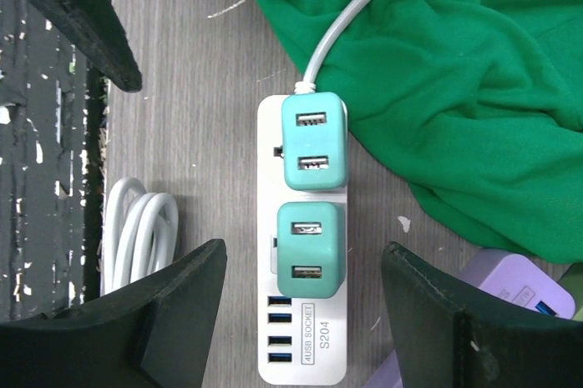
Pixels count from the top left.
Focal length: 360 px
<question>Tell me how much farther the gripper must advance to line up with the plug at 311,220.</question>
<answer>approximately 0.008 m</answer>
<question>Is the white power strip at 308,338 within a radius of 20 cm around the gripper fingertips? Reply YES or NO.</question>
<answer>YES</answer>
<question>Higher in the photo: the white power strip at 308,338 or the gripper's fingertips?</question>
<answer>the gripper's fingertips</answer>
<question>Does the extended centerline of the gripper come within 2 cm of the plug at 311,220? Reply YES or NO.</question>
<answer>YES</answer>
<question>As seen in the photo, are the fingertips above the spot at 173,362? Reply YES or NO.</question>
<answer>YES</answer>
